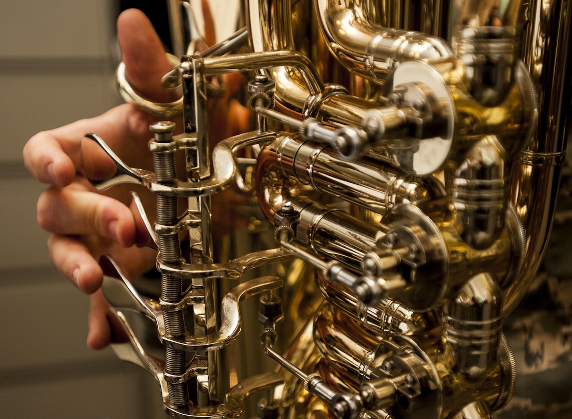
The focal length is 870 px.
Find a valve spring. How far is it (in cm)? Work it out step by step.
Location: (176, 369)
Endpoints: (172, 348), (180, 405)
Apparent size = √((180 − 172)² + (405 − 348)²) = 58 px
Real size ≈ 2.6 cm
Distance = focal length × real size ÷ apparent size = 870 × 2.6 ÷ 58 = 39.0 cm
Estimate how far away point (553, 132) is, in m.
0.35
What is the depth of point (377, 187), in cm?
34.4
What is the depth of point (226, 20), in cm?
41.4
